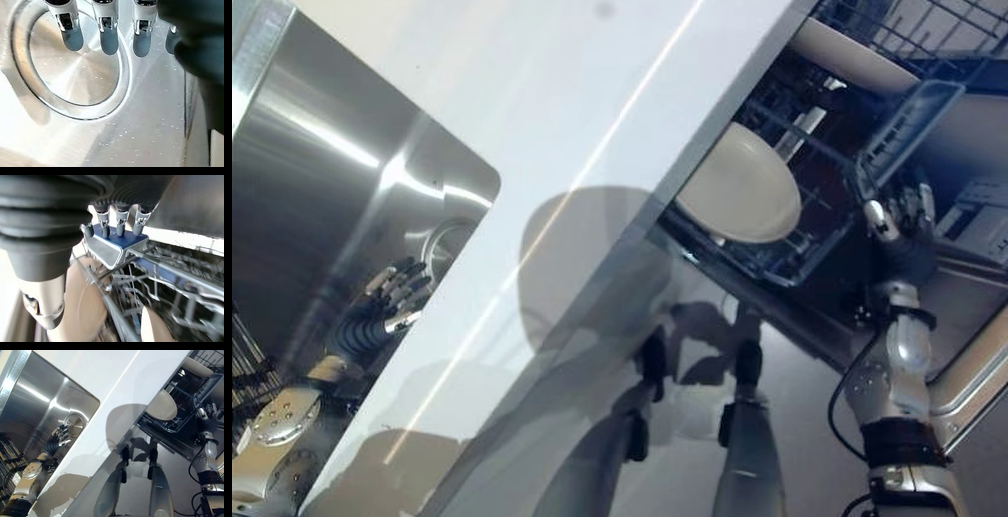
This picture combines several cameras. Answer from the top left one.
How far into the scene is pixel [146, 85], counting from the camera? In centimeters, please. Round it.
33 cm.
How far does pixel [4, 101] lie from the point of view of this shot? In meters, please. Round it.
0.19 m.
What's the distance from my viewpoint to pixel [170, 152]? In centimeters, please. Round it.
32 cm.
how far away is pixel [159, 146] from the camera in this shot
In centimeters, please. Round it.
31 cm.
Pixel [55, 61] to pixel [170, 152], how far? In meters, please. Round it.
0.21 m.
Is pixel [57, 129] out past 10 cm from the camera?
Yes.
